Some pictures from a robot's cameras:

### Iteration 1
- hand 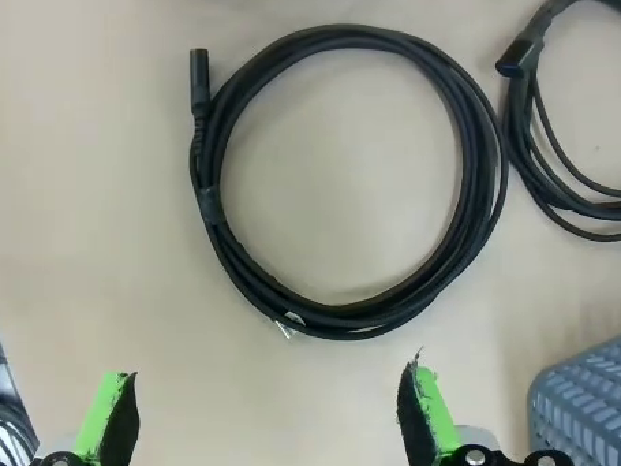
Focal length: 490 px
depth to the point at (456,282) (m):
0.272
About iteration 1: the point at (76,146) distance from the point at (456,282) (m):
0.232
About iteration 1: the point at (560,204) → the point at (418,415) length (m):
0.197

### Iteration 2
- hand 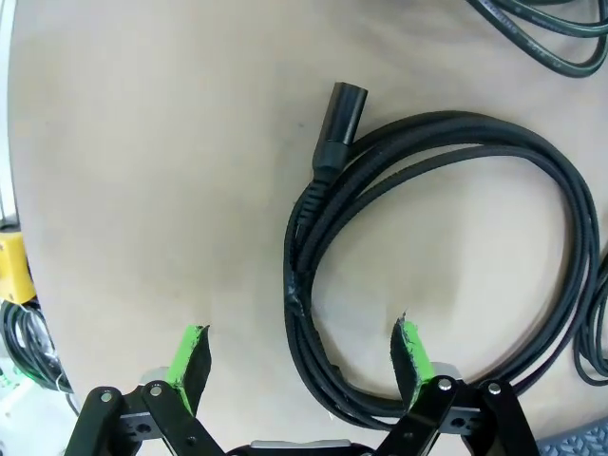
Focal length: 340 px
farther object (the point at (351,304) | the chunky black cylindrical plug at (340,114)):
point at (351,304)

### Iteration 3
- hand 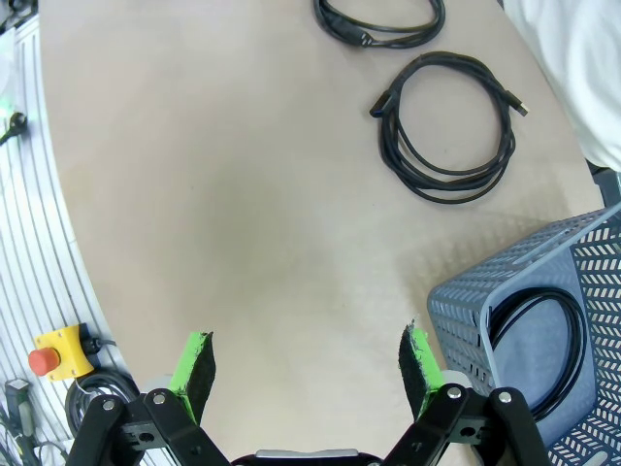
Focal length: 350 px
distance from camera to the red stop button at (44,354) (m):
0.360
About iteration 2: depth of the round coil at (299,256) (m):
0.139

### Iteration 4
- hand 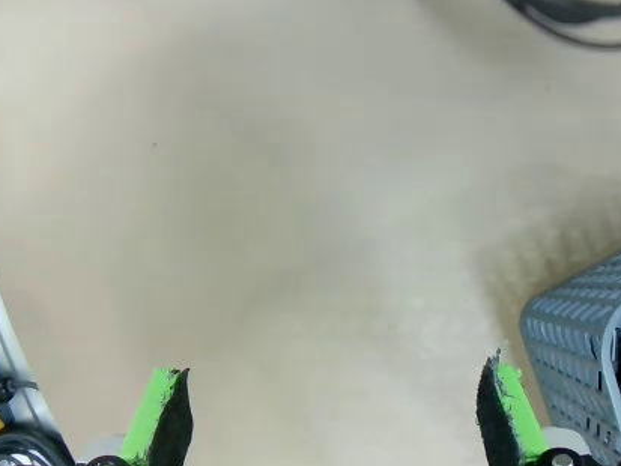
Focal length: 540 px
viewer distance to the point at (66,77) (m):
0.333
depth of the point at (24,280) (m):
0.330
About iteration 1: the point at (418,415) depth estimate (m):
0.121
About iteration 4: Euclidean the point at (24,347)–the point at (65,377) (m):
0.036
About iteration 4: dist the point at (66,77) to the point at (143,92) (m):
0.059
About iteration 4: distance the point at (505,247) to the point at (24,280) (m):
0.315
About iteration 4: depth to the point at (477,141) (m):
0.330
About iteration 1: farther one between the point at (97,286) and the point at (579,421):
point at (97,286)
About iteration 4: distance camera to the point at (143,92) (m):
0.332
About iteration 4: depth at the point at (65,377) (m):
0.328
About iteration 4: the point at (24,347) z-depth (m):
0.329
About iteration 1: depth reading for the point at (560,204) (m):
0.265
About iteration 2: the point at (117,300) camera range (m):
0.161
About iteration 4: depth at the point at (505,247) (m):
0.329
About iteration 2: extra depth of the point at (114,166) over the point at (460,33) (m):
0.021
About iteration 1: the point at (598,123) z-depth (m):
0.271
